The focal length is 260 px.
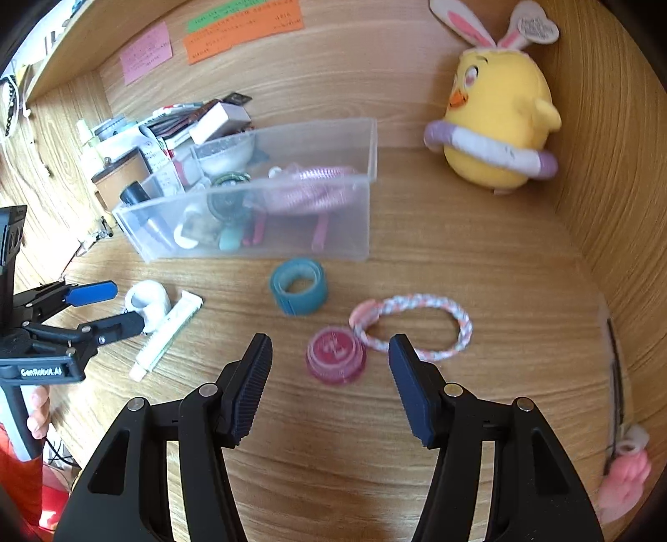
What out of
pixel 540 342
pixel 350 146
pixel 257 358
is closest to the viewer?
pixel 257 358

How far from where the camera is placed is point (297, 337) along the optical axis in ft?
0.531

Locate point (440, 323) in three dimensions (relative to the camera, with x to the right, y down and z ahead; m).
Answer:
(0.071, 0.030, 0.153)

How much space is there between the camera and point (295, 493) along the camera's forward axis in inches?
3.76

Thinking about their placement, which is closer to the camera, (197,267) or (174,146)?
(197,267)

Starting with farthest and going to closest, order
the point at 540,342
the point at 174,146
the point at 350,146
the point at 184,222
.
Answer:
1. the point at 174,146
2. the point at 350,146
3. the point at 184,222
4. the point at 540,342

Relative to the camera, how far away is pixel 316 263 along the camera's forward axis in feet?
0.592

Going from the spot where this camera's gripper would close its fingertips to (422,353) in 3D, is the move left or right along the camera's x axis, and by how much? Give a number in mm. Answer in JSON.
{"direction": "right", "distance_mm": 52}

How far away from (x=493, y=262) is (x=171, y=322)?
0.852ft

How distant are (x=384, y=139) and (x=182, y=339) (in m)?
0.376

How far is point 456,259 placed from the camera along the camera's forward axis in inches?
7.39

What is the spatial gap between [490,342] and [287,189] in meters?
0.164

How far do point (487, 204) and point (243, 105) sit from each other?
0.388 m

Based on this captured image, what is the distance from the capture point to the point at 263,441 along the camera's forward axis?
0.117 metres

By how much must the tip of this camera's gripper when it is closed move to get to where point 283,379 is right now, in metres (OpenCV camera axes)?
(-0.028, 0.024, 0.014)

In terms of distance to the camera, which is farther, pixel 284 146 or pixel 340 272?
pixel 284 146

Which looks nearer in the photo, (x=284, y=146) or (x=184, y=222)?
(x=184, y=222)

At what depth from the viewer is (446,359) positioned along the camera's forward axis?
136mm

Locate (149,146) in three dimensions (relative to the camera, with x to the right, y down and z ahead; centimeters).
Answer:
(-27.4, -19.8, 28.5)

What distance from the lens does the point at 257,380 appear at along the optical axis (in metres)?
0.091

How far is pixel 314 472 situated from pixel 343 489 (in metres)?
0.018

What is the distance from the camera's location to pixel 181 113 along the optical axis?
11.25 inches

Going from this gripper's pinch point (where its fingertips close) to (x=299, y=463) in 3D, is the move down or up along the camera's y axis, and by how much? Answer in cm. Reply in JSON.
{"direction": "down", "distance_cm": 6.0}

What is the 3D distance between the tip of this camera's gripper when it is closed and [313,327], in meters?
0.039

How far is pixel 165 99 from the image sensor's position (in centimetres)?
32.8

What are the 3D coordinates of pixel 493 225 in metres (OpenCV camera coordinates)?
(0.159, -0.050, 0.210)

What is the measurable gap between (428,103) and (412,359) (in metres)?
0.367
